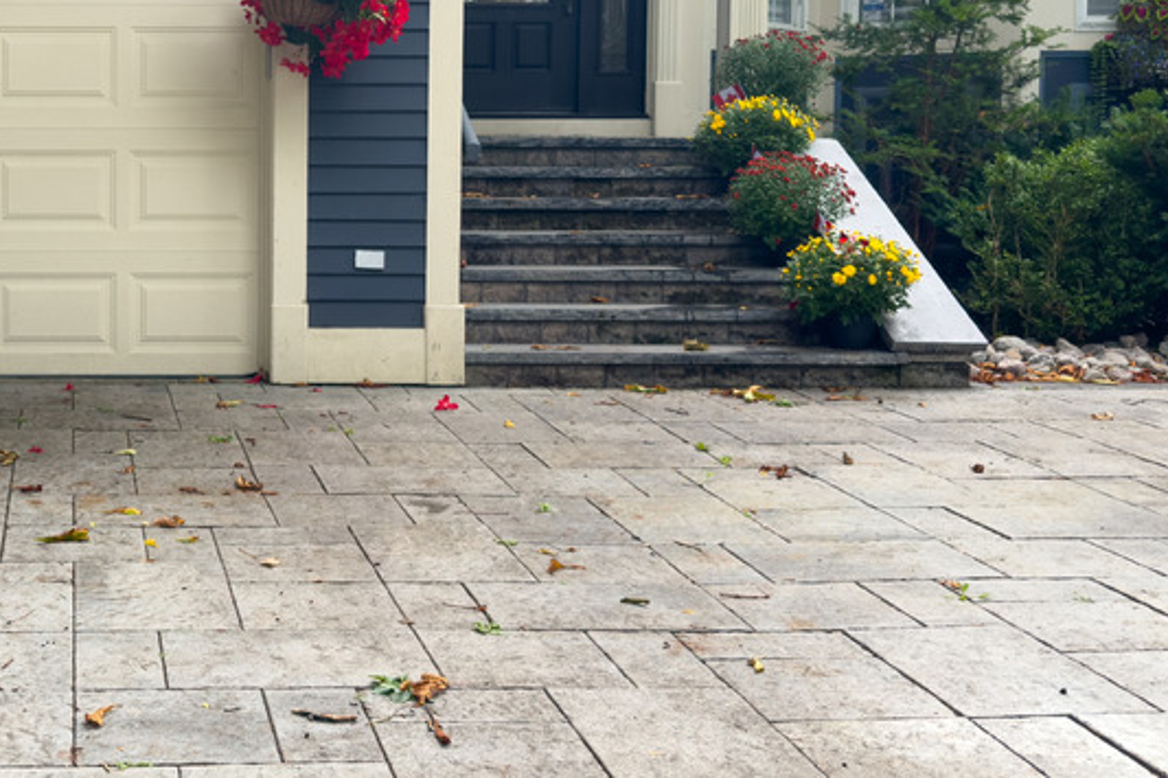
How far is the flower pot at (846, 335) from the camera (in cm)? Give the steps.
Edges: (803, 332), (880, 334)
Actual span ≈ 36.3 cm
Span in the image = sqrt((880 - 803)^2 + (334 - 332)^2) = 77 px
Focal length ≈ 1700 px
Distance from the camera = focal length * actual span / span in the image = 1700 * 36.3 / 77 = 801.4 cm
